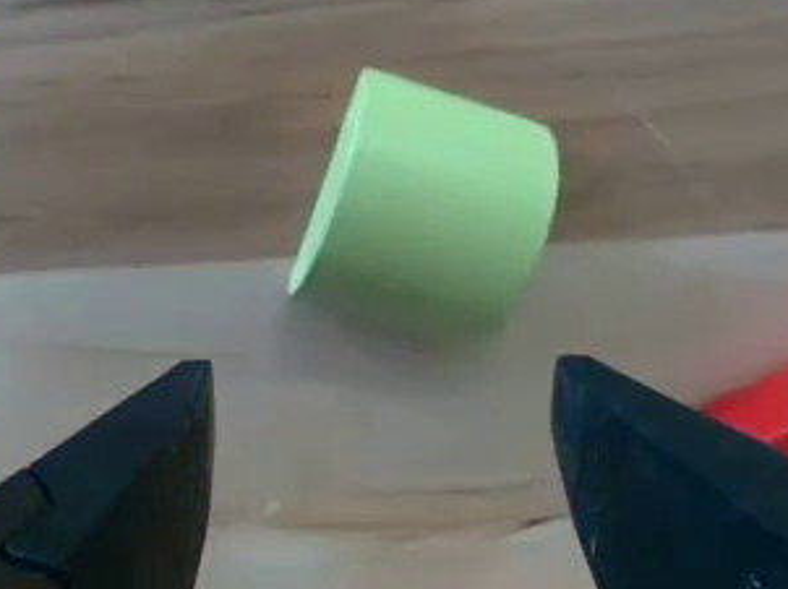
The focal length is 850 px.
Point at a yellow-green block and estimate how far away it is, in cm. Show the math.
Location: (421, 246)
Edge pixels: (396, 324), (471, 99)
Span in the image = √((471 − 396)² + (324 − 99)²) = 237 px
Real span ≈ 3.5 cm
Distance = focal length × real span / span in the image = 850 × 3.5 / 237 = 12.6 cm
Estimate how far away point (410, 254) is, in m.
0.119
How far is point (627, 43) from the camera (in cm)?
12.8
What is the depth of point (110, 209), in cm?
13.0
